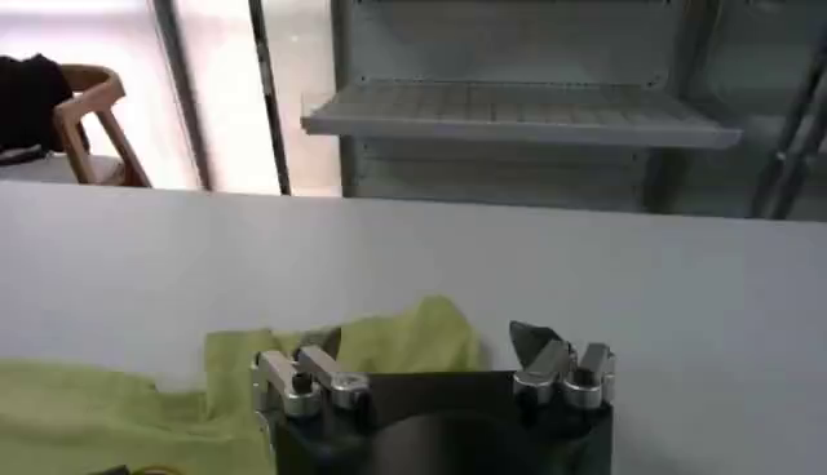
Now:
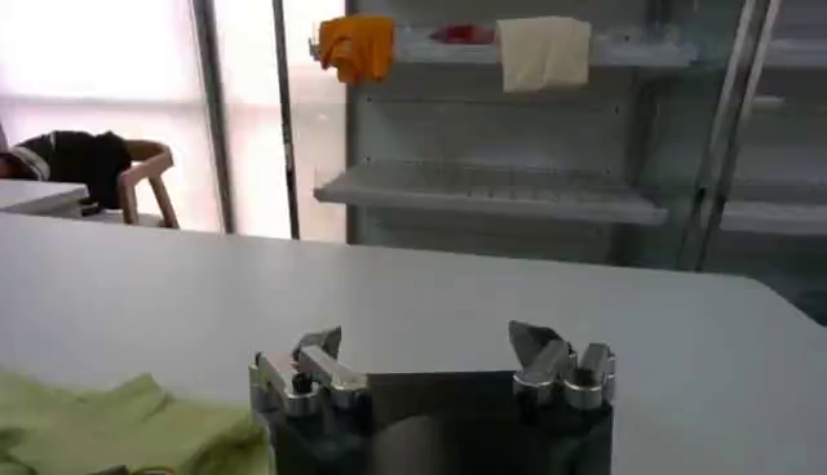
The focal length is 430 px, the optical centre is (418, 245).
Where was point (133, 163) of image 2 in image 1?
[74, 94]
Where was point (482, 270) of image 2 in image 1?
[586, 237]
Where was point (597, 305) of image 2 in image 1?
[798, 296]
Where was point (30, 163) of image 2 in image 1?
out of view
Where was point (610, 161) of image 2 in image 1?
[655, 72]
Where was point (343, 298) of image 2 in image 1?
[389, 305]
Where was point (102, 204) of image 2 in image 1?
[45, 147]
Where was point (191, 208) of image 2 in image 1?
[156, 146]
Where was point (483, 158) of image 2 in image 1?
[502, 71]
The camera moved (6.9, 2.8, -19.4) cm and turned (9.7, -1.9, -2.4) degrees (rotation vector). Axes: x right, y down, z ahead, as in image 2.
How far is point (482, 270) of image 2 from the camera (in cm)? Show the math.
In image 1: (586, 237)
Lens distortion: small
Corrected for the turn = (586, 237) rotated by (-9.7, 1.9, 2.4) degrees = (604, 318)
Disparity in x = 604 - 482 = 122 px
Pixels from centre = 604 - 418 = 186 px
Depth = (focal length × move right - pixels from centre × move ahead) / disparity = (430 × 6.9 - 186 × (-19.4)) / 122 = (2967 - (-3608.4)) / 122 = 6575.4 / 122 = 53.9 cm
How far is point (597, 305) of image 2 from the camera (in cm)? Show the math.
In image 1: (798, 296)
Lens distortion: small
Corrected for the turn = (798, 296) rotated by (-9.7, 1.9, 2.4) degrees = (836, 393)
Disparity in x = 836 - 597 = 239 px
Pixels from centre = 836 - 418 = 418 px
Depth = (focal length × move right - pixels from centre × move ahead) / disparity = (430 × 6.9 - 418 × (-19.4)) / 239 = (2967 - (-8109.2)) / 239 = 11076.2 / 239 = 46.3 cm
